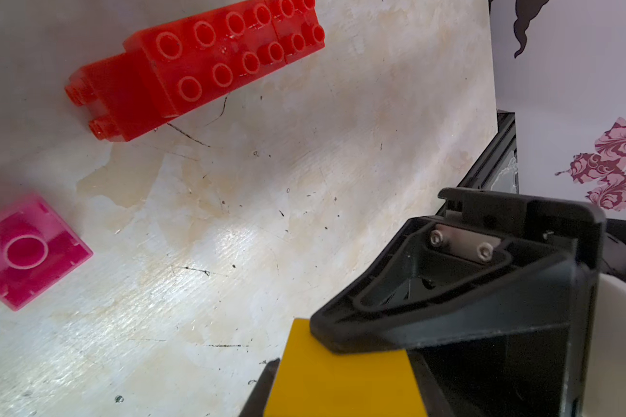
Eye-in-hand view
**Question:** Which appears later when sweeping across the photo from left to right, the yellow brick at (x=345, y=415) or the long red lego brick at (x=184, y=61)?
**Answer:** the yellow brick

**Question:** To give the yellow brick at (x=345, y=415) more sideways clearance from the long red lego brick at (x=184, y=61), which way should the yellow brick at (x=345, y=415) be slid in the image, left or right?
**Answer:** right

